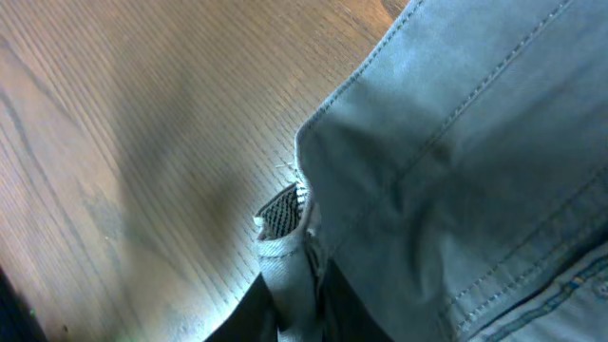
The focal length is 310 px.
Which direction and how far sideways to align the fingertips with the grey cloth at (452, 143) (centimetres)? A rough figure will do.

About 6 cm to the right, I think.

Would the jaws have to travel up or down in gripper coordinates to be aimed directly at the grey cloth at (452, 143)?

The gripper should go up.

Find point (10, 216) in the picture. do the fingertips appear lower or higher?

In the picture, the fingertips appear lower than point (10, 216).

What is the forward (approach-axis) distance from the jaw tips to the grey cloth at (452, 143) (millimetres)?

47 mm along the approach axis.

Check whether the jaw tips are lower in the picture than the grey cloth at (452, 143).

Yes.

